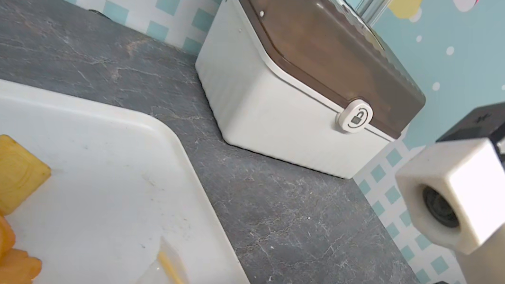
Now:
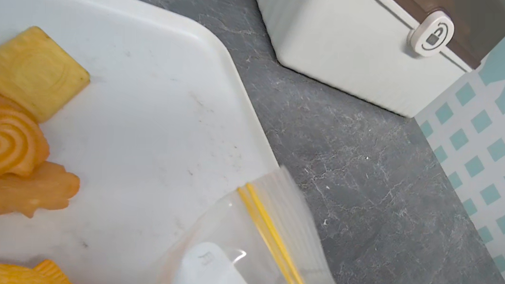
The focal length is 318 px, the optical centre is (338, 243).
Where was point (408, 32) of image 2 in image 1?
[335, 115]
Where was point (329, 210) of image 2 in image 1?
[274, 267]
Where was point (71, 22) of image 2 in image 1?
[34, 124]
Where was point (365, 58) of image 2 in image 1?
[301, 135]
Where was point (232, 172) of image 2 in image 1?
[182, 241]
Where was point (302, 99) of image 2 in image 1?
[247, 171]
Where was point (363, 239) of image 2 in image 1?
out of view
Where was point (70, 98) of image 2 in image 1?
[33, 191]
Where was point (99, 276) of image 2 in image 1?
out of view
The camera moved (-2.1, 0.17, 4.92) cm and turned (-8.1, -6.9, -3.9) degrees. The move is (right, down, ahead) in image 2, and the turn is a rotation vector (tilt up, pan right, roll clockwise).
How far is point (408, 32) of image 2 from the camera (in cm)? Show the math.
Same point in image 1: (335, 115)
Lens distortion: small, but non-square pixels can throw off triangulation
Estimated depth ≈ 39.9 cm
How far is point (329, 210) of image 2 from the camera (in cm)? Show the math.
Same point in image 1: (274, 267)
Lens distortion: small
Without the rotation = (274, 267) rotated by (8.1, 6.9, 3.9) degrees = (313, 219)
Disparity in x = 313 - 329 = -16 px
Pixels from centre = 313 - 338 = -25 px
Depth = (focal length × move right - pixels from centre × move ahead) / disparity = (318 × (-2.1) - (-25) × 4.92) / (-16) = (-667.8 - (-123)) / (-16) = -544.8 / (-16) = 34.0 cm
